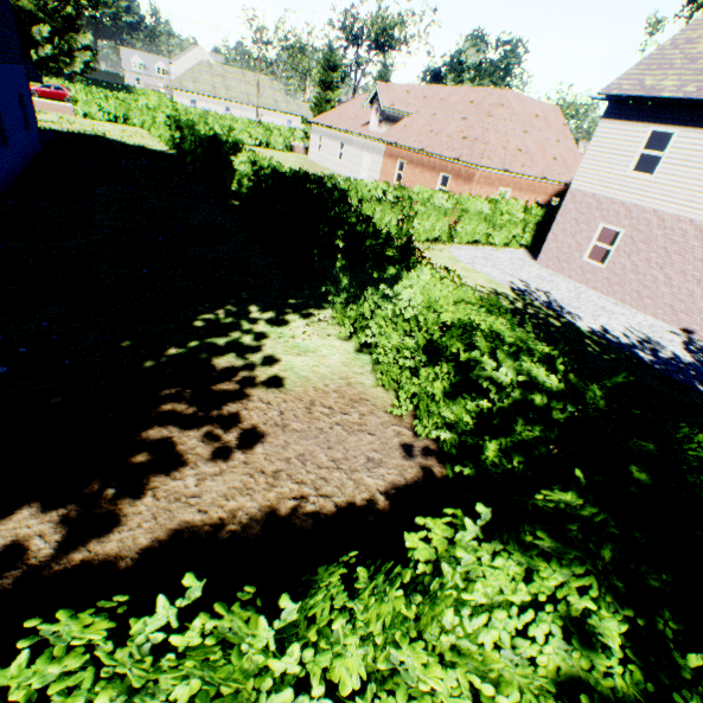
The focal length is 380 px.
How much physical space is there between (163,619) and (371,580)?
0.94 meters

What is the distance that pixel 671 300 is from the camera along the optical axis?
13973 mm

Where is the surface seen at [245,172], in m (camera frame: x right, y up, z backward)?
(-4.40, 7.47, -16.05)

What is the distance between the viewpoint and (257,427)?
573cm

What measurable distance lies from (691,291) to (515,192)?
41.6 feet

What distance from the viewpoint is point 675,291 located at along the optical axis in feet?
45.5

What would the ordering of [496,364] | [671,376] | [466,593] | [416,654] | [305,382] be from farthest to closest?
[671,376] → [305,382] → [496,364] → [466,593] → [416,654]

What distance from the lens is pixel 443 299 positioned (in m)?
5.90

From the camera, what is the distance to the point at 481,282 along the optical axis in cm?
1430

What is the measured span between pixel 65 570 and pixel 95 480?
42.3 inches

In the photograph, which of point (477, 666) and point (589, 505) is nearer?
point (477, 666)

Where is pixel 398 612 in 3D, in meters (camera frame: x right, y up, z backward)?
(0.23, -1.27, -1.81)

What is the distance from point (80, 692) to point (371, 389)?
598 centimetres

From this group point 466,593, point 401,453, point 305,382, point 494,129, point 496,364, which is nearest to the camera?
point 466,593

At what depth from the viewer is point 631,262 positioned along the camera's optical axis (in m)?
15.0

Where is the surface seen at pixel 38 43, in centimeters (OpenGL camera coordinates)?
(-5045, 4967, -6265)

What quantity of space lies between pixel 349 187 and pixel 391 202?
2.78 meters

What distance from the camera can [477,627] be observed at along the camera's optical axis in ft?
6.34

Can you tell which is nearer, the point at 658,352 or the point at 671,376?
the point at 671,376

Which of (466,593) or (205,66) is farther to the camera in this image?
(205,66)

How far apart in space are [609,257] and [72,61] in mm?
88410

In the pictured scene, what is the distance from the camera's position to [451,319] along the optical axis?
197 inches

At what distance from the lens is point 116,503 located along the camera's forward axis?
4305mm
